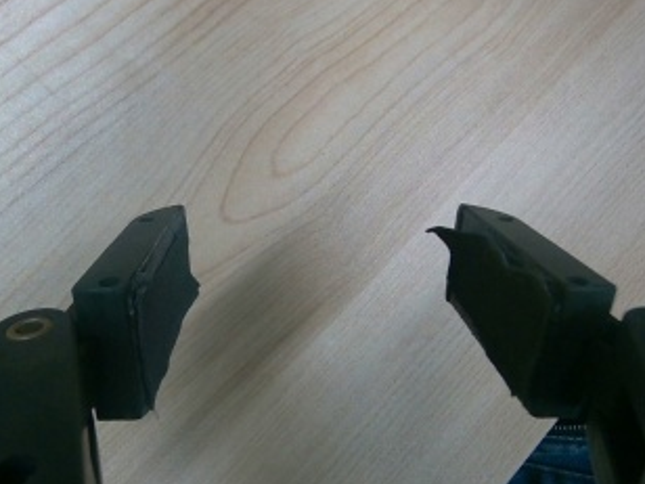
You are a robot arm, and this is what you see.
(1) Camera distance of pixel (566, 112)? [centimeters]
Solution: 17.2 cm
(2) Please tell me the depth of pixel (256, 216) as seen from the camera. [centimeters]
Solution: 14.3 cm
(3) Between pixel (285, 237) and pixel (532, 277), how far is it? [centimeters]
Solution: 8.2 cm
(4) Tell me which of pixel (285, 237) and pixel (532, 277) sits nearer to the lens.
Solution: Pixel (532, 277)
